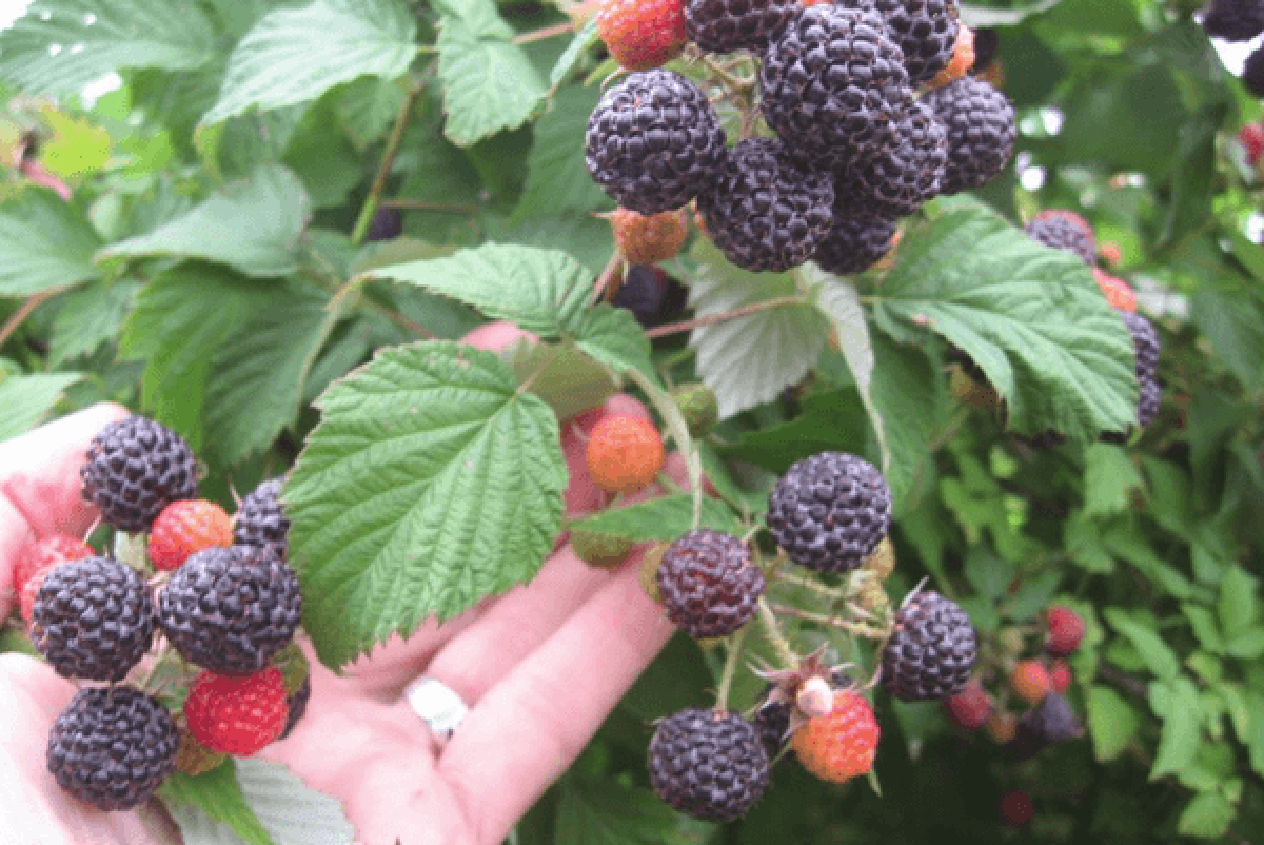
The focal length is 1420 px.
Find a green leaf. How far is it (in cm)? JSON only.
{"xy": [420, 494], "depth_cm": 17.5}
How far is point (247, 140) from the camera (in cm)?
25.8
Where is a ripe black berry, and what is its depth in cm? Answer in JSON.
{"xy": [230, 607], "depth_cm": 16.2}
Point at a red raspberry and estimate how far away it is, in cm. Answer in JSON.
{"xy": [237, 711], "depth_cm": 16.7}
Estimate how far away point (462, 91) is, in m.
0.199
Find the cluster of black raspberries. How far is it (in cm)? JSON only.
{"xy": [175, 607], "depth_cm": 16.4}
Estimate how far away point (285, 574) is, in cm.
16.8
